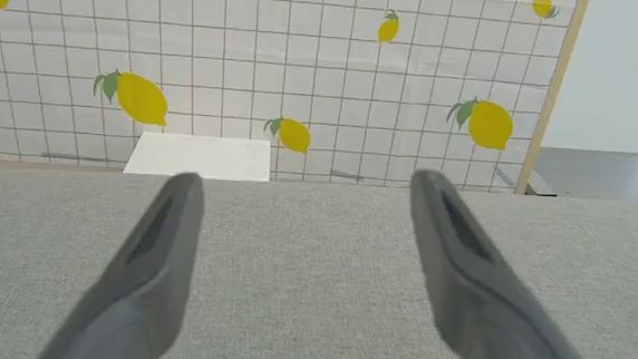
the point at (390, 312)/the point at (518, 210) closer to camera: point at (390, 312)
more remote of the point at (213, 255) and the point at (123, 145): point at (123, 145)
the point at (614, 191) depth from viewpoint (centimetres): 124.1
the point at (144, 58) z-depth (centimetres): 84.5
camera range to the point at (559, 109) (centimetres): 114.2
